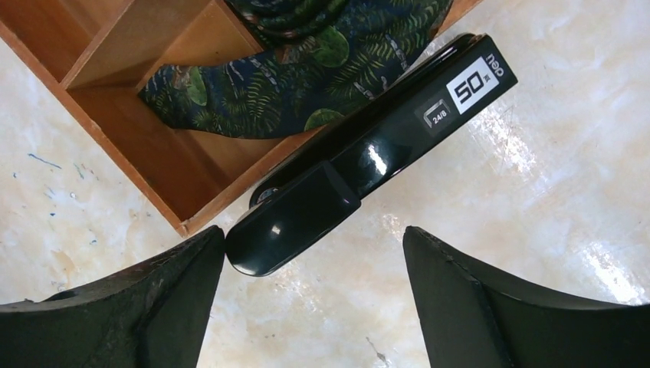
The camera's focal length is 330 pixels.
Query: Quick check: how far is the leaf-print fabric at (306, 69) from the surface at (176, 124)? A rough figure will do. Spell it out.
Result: Ten centimetres.
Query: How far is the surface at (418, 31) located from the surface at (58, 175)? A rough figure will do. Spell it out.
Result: Twenty-four centimetres.
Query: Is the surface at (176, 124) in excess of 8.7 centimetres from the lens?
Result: Yes.
